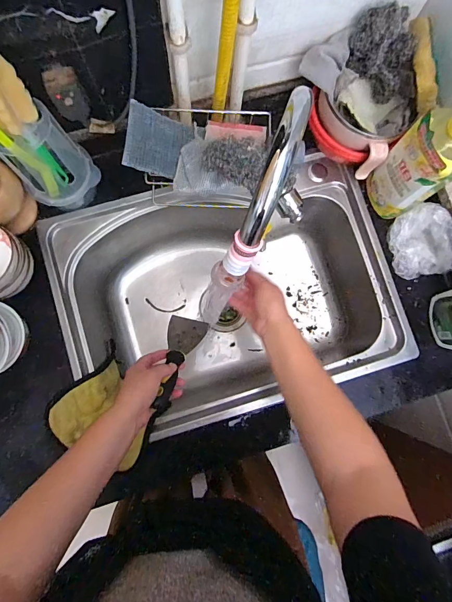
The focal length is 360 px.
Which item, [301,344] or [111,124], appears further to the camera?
[111,124]

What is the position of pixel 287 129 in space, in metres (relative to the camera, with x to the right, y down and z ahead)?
(0.055, -0.153, 0.321)

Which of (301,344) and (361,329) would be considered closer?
(301,344)

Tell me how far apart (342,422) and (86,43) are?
54.8cm

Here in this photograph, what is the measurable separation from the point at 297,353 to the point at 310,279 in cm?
41.6

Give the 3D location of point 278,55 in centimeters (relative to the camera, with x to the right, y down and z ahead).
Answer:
(8.4, -39.6, 58.1)

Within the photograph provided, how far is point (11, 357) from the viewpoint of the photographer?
1.747ft

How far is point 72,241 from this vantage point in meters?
0.644

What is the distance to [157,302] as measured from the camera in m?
0.826

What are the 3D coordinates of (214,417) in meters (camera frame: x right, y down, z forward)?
(-0.019, 0.200, 0.616)

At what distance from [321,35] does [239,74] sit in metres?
0.144

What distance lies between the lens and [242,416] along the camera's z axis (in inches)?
24.11

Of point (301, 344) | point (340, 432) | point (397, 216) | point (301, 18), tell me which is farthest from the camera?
point (397, 216)

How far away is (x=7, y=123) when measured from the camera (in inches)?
17.25

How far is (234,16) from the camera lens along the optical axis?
39.8 cm

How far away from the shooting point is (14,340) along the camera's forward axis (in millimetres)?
535

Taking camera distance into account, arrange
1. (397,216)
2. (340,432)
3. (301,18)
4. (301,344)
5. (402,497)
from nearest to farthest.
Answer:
(402,497), (340,432), (301,344), (301,18), (397,216)

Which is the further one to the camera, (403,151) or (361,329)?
(361,329)

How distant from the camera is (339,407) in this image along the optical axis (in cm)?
41.4

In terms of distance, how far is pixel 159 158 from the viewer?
503 millimetres

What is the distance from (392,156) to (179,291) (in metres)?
0.498

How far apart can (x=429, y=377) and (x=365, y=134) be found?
43.9 centimetres

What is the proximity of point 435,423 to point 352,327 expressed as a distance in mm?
341
